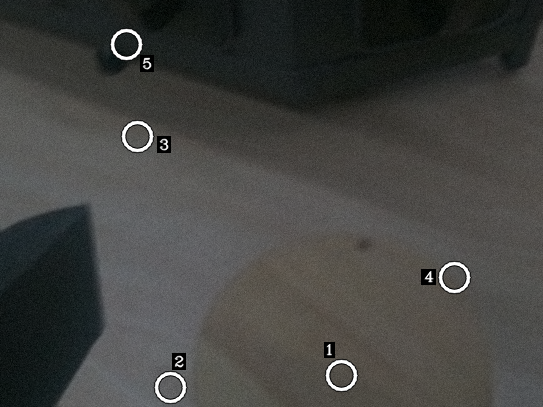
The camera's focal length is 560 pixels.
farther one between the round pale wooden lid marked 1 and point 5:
point 5
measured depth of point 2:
21.0 cm
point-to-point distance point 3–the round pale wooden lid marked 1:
20.2 cm
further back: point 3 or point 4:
point 3
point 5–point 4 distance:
20.4 cm
